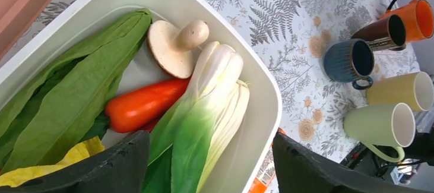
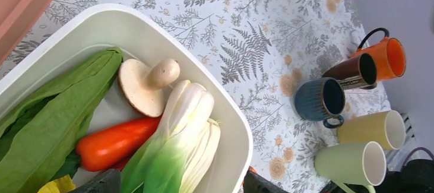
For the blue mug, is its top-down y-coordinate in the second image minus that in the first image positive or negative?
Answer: positive
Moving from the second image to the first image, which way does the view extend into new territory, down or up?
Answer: down
